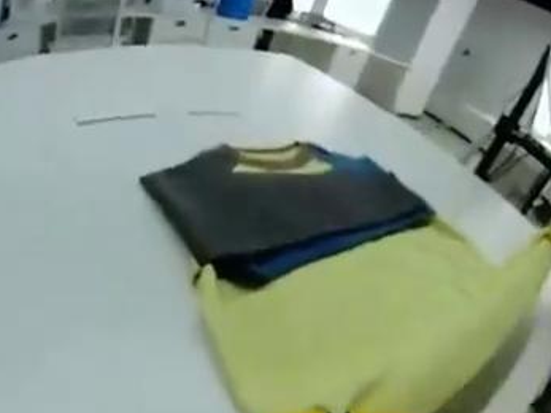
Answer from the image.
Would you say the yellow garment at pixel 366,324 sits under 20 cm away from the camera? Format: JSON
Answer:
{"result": false}
